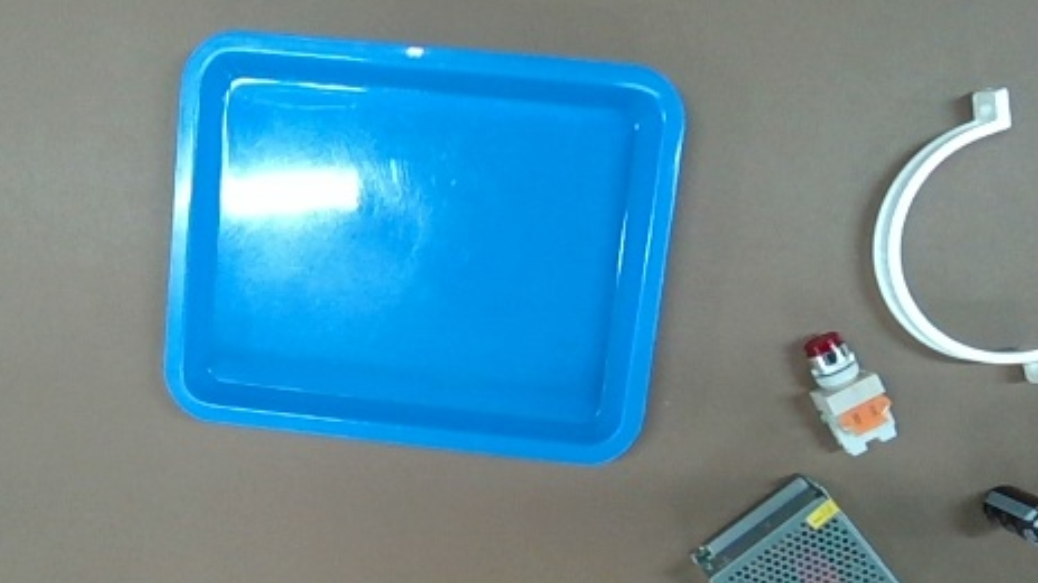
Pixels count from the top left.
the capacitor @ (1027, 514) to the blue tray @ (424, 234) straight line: 441 mm.
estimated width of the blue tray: 330 mm.
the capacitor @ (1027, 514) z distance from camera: 566 mm.
